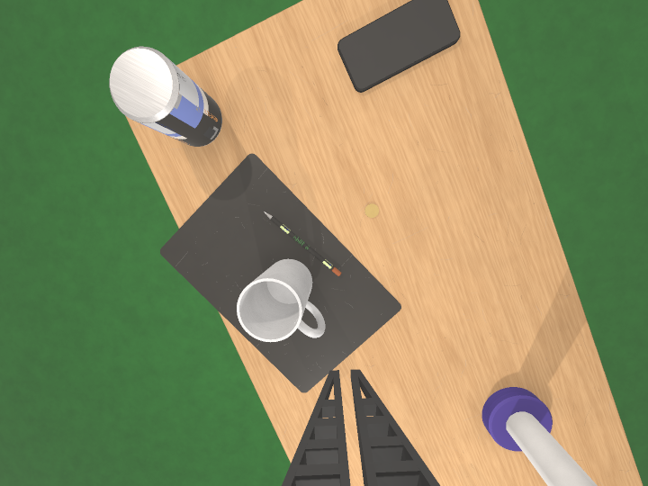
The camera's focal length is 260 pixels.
In three-dimensional space, how far apart are the spot at pixel (371, 8) and the can @ (163, 97)? I need it in cm. No need to be exact. 29
In three-dimensional space, how far apart are the pen @ (303, 244) and the mug @ (278, 304)? I need it in cm. No need to be exact. 10
In three-dimensional space, how far apart are the spot at pixel (87, 108) and the phone @ (398, 41)? I need it in cm. No need to be exact. 126
In three-dimensional space, how far apart are the spot at pixel (420, 448) and the coin @ (372, 211)? I need it in cm. No need to be exact. 38
In three-dimensional space, how far apart are the spot at pixel (434, 238) and the spot at pixel (439, 147)? I need it in cm. No need to be exact. 13
